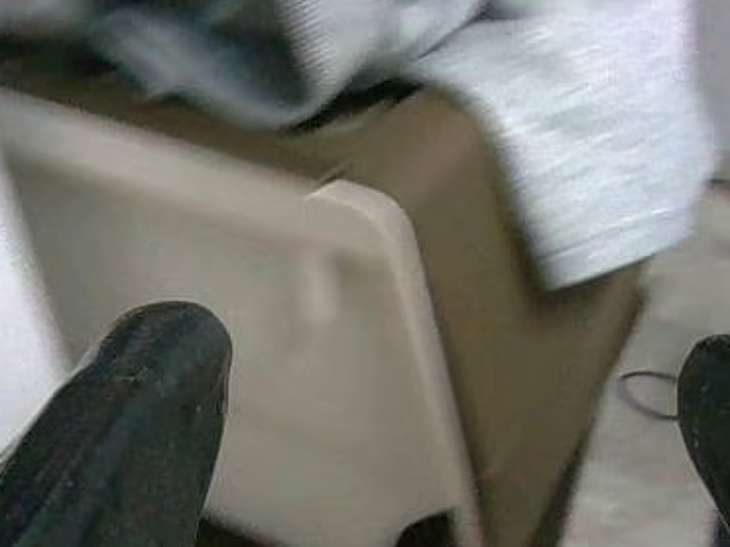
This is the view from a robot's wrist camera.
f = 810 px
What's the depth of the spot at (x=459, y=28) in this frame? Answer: 11.4 inches.
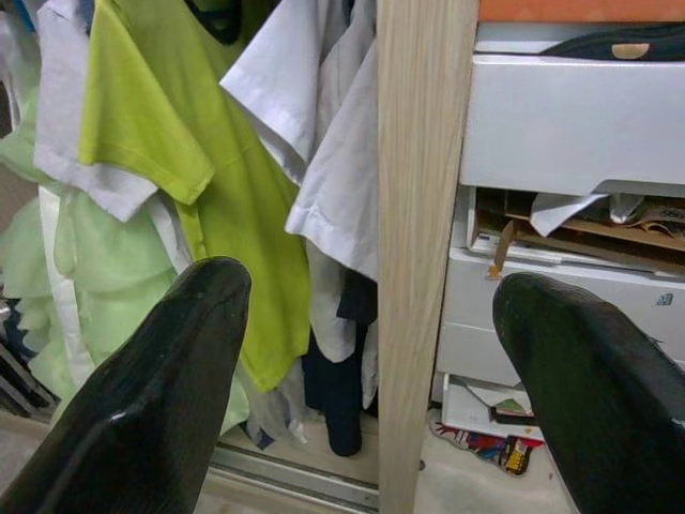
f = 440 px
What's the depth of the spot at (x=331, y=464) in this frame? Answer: 30.2 inches.
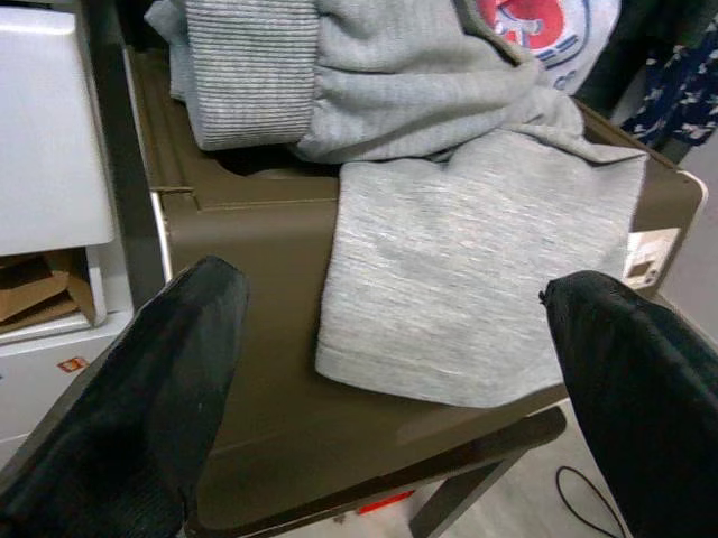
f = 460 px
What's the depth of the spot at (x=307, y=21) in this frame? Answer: 6.4 inches.
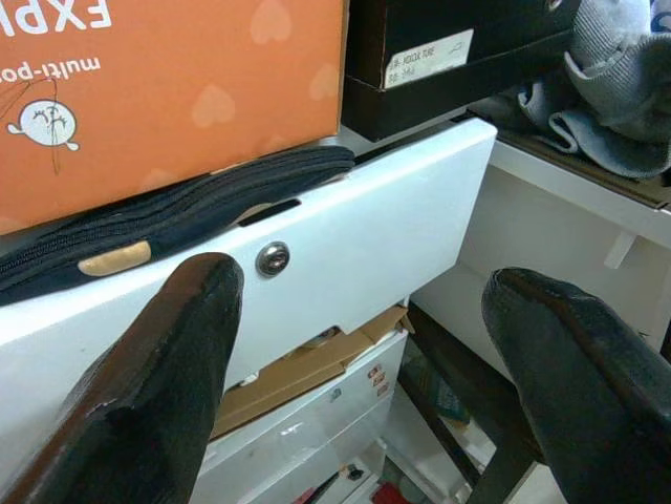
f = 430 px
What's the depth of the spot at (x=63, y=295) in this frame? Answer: 7.3 inches.
